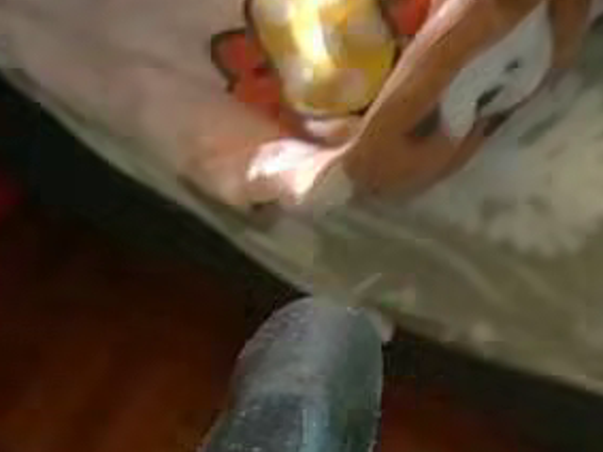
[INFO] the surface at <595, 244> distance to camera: 35.2 cm
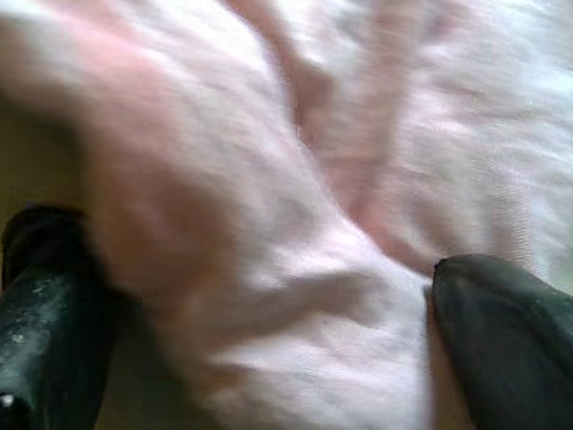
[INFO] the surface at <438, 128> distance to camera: 11.0 cm
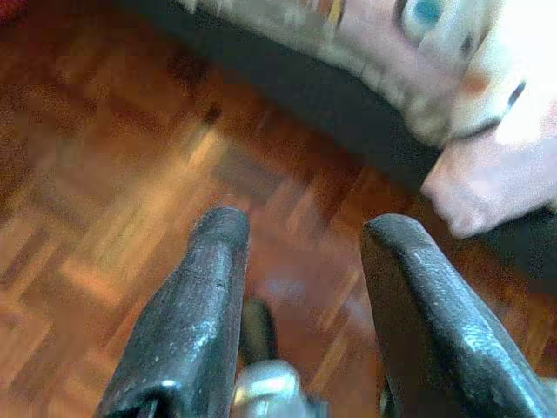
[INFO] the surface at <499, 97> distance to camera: 30.9 cm
